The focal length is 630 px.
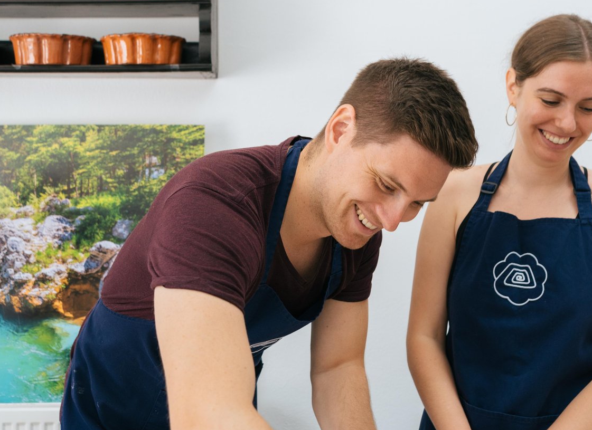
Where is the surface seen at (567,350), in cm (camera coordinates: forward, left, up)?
(126, -55, -27)

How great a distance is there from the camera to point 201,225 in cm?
81

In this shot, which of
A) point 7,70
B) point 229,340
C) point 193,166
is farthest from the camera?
point 7,70

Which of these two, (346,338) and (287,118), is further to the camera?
(287,118)

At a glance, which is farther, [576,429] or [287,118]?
[287,118]

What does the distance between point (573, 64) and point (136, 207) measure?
1313 millimetres

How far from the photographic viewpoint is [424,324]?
136 cm

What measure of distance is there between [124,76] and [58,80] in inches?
8.2

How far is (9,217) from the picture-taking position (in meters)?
1.96

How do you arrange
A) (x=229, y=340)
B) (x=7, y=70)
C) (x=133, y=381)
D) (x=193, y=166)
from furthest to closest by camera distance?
1. (x=7, y=70)
2. (x=133, y=381)
3. (x=193, y=166)
4. (x=229, y=340)

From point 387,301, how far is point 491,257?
2.44ft

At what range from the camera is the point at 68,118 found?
1976mm

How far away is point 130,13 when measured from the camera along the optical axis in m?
1.88

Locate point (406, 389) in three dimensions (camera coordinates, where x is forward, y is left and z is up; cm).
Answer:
(206, -36, -57)

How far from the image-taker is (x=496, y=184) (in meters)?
1.37

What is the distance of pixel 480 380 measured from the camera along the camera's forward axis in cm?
132

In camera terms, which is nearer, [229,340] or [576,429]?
[229,340]

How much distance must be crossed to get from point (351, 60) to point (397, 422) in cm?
118

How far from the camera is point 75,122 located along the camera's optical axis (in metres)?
1.98

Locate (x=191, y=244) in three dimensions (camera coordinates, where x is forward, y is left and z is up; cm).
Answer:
(80, 13, -4)

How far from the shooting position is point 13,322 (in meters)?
1.97

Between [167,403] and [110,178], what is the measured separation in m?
0.98

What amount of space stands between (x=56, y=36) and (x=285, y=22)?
0.67 metres
